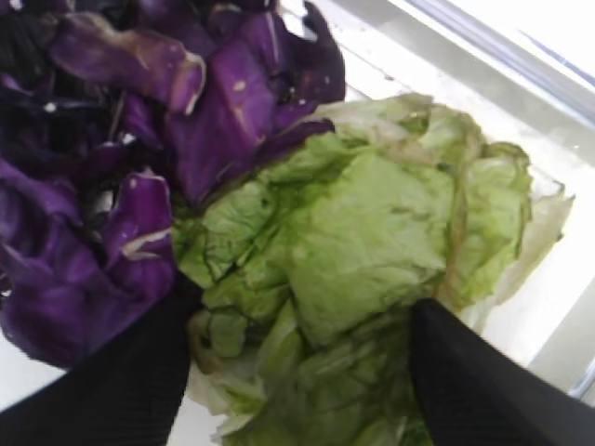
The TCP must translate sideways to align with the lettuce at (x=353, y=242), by 1.2 centimeters to the right.
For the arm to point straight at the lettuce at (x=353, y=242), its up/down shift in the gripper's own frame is 2.9 centimeters up.
